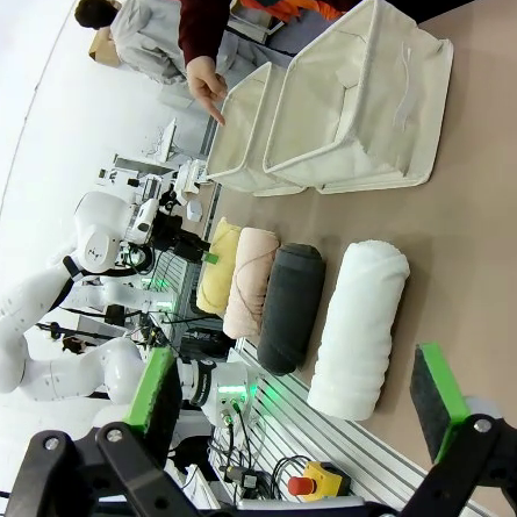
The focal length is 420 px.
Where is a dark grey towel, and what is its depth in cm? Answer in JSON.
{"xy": [296, 278], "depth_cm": 63.2}
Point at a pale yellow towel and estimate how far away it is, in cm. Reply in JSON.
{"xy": [214, 289], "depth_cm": 96.8}
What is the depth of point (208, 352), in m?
2.534
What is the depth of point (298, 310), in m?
0.637
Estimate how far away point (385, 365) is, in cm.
48.6
